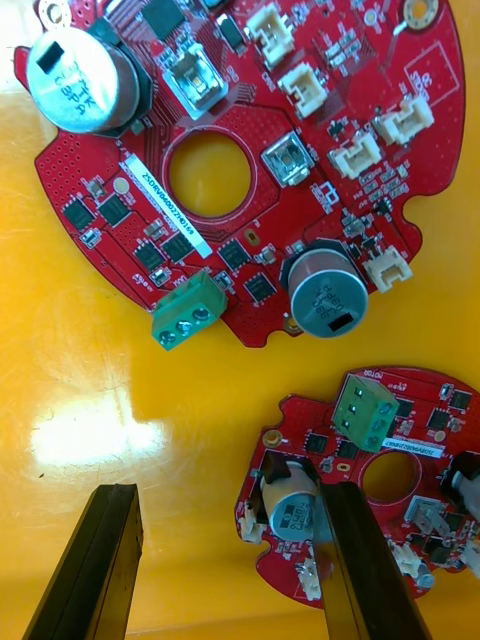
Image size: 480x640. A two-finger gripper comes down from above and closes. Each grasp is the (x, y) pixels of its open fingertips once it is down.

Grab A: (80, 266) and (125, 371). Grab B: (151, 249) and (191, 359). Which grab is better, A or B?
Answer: B

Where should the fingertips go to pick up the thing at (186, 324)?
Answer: [[147, 254], [226, 349]]

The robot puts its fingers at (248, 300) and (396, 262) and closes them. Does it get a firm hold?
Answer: Yes

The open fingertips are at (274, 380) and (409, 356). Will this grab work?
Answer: No

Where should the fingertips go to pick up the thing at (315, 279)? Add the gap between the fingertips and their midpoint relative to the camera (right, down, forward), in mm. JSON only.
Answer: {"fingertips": [[244, 310], [403, 255]], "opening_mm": 39, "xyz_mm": [21, -6, 92]}

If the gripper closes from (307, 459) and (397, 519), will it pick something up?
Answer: No

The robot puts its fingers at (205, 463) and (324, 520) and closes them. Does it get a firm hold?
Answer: Yes

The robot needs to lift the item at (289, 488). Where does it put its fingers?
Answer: [[219, 455], [313, 516]]

